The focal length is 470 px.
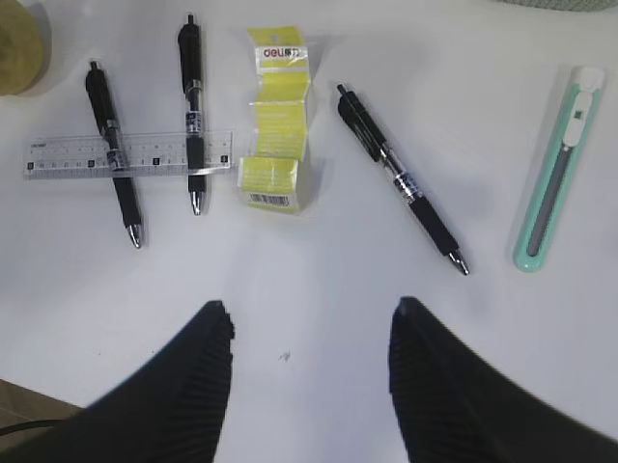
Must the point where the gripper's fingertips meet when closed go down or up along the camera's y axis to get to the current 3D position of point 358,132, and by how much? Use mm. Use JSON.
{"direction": "up", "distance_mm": 78}

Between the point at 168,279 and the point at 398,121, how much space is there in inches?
7.51

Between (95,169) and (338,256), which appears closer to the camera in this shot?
(338,256)

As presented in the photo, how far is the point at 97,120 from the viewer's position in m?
0.35

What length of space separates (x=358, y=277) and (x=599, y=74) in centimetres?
18.7

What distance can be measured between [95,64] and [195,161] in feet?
0.39

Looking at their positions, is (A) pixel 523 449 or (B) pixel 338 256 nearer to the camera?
(A) pixel 523 449

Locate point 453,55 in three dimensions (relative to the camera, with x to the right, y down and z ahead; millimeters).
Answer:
(93, -103, 311)

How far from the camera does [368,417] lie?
0.29 metres

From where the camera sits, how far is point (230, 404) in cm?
31.1

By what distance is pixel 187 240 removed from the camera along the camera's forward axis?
33.2cm

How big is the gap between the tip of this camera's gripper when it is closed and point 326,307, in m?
0.19

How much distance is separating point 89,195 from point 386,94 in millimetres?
227

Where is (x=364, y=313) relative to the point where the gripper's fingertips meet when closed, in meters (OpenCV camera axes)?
(0.035, 0.039, 0.180)

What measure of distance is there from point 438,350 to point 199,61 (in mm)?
305

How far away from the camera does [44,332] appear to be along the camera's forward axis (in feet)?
1.14

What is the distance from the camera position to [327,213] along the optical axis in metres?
0.31

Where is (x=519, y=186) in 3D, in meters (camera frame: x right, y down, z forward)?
(0.128, -0.016, 0.292)

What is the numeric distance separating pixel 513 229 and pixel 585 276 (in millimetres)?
47

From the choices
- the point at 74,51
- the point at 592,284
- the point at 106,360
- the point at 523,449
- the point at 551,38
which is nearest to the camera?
the point at 523,449

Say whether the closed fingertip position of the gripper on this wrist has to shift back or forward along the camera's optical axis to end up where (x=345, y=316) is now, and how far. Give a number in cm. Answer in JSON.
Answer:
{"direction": "forward", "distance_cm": 18.2}

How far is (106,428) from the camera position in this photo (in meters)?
0.07

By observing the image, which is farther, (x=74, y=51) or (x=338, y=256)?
(x=74, y=51)

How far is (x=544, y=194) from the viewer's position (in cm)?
28.3

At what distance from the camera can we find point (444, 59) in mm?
312

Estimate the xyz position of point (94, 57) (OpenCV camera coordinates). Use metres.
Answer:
(-0.166, -0.120, 0.367)

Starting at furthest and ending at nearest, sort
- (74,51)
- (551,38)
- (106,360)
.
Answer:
(74,51)
(106,360)
(551,38)
